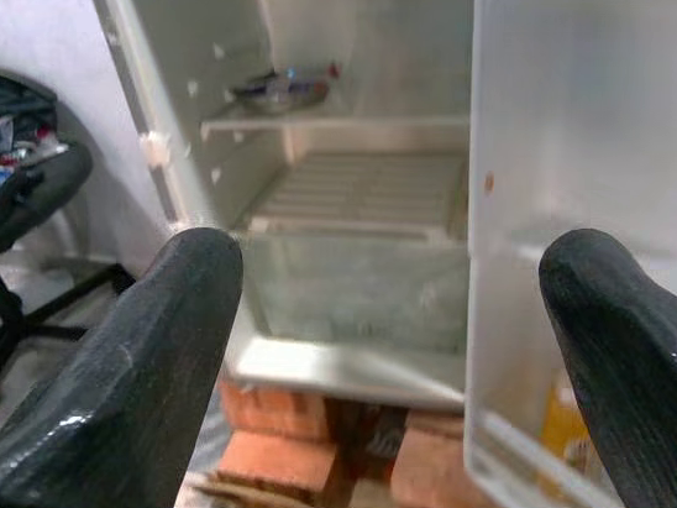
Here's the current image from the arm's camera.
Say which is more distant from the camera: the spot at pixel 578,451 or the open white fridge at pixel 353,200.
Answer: the open white fridge at pixel 353,200
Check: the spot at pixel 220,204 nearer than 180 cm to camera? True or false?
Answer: true
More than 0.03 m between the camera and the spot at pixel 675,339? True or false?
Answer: true
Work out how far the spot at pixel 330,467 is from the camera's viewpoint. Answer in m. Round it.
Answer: 0.87 m
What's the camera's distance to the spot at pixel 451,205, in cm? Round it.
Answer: 73 cm
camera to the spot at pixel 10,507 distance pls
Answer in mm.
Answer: 89 mm
